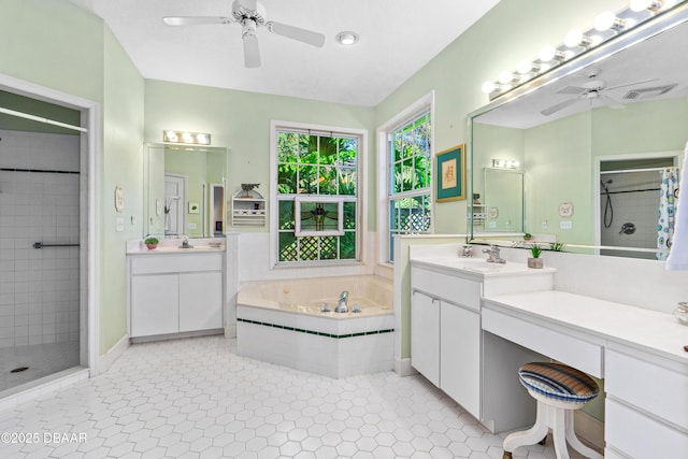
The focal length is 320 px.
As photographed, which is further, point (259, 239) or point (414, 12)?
point (259, 239)

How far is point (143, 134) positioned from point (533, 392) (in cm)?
399

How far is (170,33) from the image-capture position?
8.50 feet

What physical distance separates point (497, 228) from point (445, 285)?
2.03 ft

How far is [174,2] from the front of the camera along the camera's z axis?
7.29 feet

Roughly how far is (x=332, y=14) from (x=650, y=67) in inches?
75.8

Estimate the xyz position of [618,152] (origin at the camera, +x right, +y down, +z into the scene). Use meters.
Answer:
(1.30, -0.37, 1.50)

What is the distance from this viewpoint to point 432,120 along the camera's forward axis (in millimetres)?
2939

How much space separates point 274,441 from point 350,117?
139 inches

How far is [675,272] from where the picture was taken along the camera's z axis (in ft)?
4.37

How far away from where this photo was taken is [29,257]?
112 inches

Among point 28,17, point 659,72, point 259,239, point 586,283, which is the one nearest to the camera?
point 659,72

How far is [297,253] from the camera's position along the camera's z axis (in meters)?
3.97

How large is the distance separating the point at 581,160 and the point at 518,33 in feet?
3.42

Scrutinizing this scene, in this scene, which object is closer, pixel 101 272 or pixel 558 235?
pixel 558 235

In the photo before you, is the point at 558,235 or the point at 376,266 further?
the point at 376,266

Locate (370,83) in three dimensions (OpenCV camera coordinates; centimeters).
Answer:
(29, -159, 344)

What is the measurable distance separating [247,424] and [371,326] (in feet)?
3.52

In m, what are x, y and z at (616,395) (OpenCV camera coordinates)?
(0.93, 0.56, 1.07)

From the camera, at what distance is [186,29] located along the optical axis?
8.31 feet

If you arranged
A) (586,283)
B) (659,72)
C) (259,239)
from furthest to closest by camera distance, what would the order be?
1. (259,239)
2. (586,283)
3. (659,72)

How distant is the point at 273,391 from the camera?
2.21m

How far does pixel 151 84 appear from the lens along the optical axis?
3.38 meters
